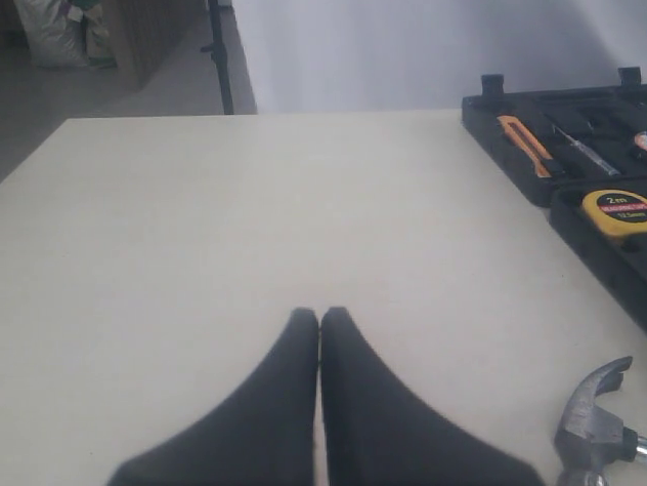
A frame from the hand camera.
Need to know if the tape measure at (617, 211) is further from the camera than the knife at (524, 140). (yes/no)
no
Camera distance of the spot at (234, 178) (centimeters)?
approx. 49.0 centimeters
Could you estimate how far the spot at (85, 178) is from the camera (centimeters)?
approx. 49.9 centimeters
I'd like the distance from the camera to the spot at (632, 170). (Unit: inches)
approx. 17.0 inches
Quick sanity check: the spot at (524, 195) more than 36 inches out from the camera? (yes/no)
no
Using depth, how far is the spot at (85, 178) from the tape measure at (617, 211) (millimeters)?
approx. 467 millimeters
